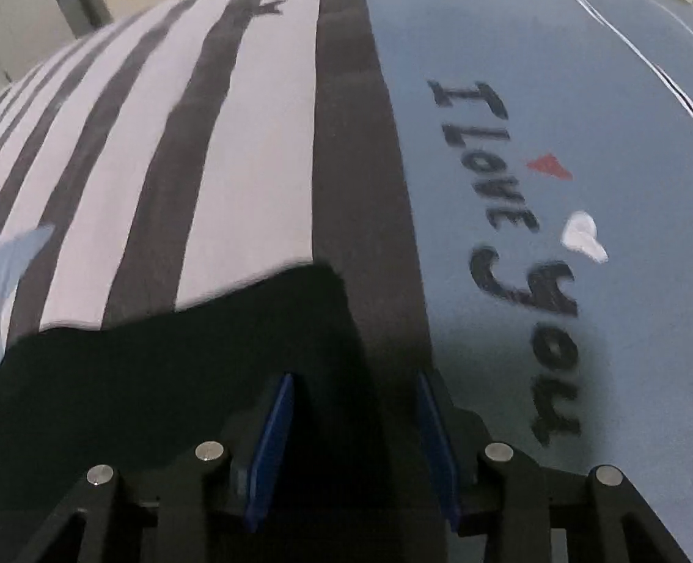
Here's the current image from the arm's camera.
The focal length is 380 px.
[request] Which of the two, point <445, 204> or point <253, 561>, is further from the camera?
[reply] point <445, 204>
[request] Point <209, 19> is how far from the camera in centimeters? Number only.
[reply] 29.7
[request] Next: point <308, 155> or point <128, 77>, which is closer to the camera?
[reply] point <308, 155>
